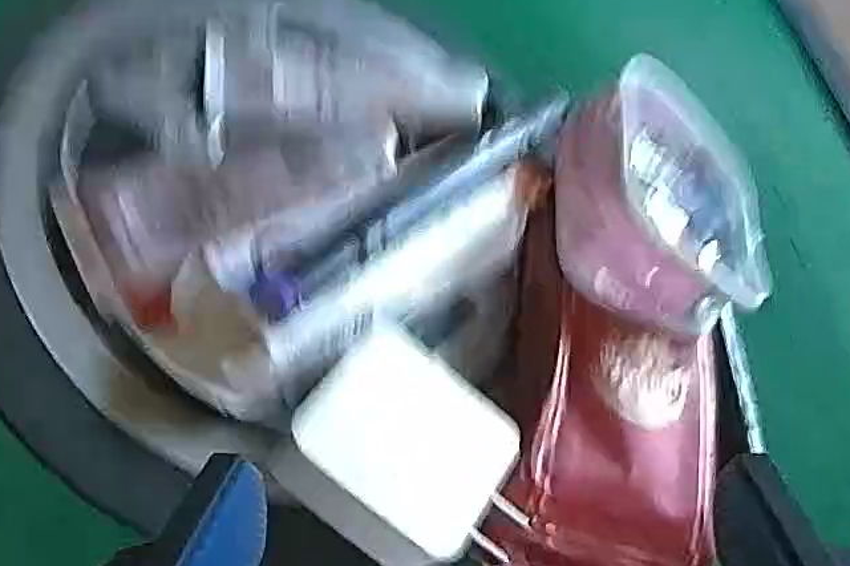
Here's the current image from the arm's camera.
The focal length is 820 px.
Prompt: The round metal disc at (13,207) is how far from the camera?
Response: It's roughly 19.4 cm from the lens.

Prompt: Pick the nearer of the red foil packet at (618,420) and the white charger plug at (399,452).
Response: Should be the white charger plug.

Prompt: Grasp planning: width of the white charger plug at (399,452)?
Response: I'd estimate 5.1 cm.

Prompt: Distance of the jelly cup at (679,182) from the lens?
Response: It's roughly 26.9 cm from the lens.

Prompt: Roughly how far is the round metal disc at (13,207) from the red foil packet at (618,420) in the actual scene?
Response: approx 18.2 cm

